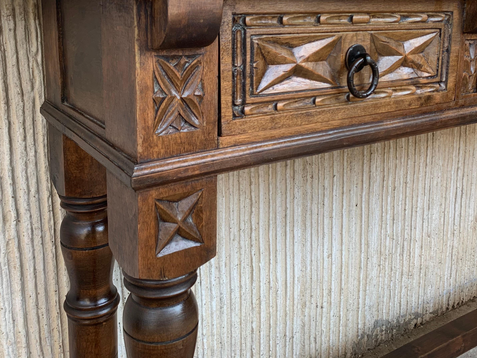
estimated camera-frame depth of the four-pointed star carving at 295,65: 76.9 centimeters
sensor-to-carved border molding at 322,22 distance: 78.1 centimeters
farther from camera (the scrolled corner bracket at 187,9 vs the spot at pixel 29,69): The spot at pixel 29,69
